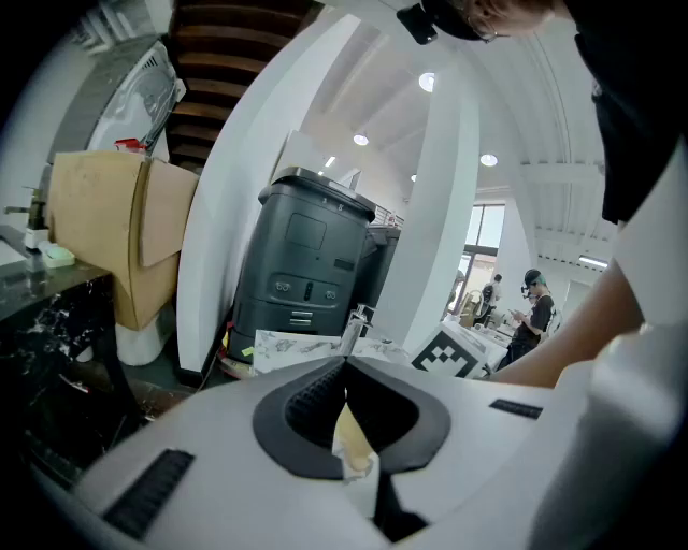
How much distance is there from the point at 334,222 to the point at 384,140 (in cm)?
562.8

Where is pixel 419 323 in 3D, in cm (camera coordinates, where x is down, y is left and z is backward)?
(19.6, -31.3, -62.5)

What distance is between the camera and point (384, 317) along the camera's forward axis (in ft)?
2.47

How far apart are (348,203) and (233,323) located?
769 millimetres

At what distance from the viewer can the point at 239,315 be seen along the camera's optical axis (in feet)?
2.11

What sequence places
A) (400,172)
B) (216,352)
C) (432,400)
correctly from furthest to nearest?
(400,172) > (216,352) > (432,400)

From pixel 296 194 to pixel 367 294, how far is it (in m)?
0.80

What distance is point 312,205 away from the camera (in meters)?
0.64

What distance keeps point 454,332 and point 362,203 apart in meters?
0.67

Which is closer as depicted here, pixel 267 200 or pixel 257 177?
pixel 267 200

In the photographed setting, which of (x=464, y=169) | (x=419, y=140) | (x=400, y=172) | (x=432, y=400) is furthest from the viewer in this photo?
(x=400, y=172)

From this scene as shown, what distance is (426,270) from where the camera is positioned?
23.63 inches

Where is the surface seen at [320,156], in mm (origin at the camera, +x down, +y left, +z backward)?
(-3435, 665, -3990)

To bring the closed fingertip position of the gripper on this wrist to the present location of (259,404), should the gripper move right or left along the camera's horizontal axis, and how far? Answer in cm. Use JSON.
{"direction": "left", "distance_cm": 4.2}

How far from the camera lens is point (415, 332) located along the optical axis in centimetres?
62.9

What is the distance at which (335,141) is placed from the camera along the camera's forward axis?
3932 millimetres

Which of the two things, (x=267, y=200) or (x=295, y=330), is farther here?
(x=295, y=330)

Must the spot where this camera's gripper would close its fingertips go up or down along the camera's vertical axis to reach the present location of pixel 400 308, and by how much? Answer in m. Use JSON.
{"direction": "down", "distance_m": 0.087}

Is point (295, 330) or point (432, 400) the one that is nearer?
point (432, 400)

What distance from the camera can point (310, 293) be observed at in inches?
28.35

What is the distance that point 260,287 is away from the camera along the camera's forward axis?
0.63 meters

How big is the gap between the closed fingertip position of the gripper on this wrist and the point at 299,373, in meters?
0.04

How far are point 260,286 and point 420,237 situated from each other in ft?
2.32

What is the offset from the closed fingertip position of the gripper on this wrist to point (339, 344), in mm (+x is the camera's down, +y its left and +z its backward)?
(136, 22, -325)

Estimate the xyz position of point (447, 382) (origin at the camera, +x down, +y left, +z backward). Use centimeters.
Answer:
(5.1, -4.9, -6.2)

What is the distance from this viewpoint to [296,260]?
661mm

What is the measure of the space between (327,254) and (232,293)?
84.4 cm
